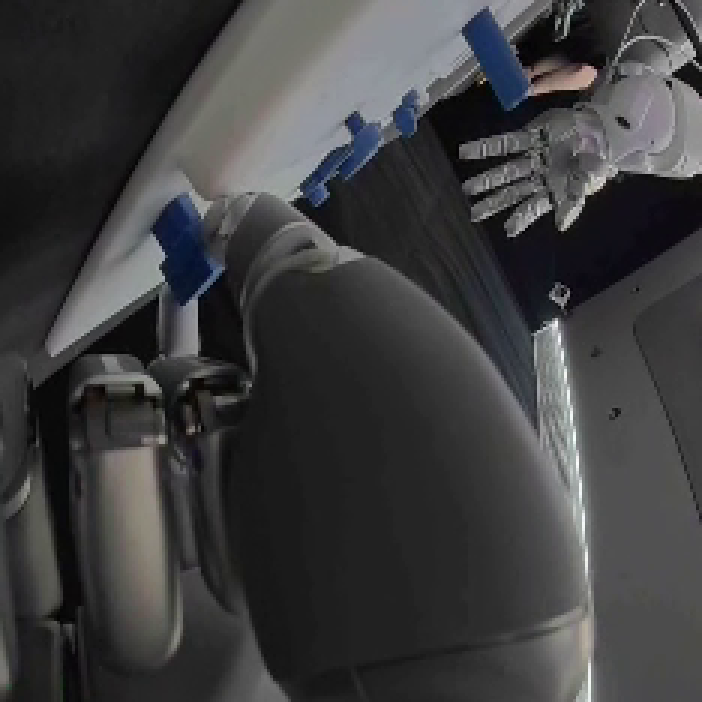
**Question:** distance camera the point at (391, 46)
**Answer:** 0.3 feet

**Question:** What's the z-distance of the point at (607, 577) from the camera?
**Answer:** 5.2 feet

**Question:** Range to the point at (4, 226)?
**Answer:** 0.2 feet

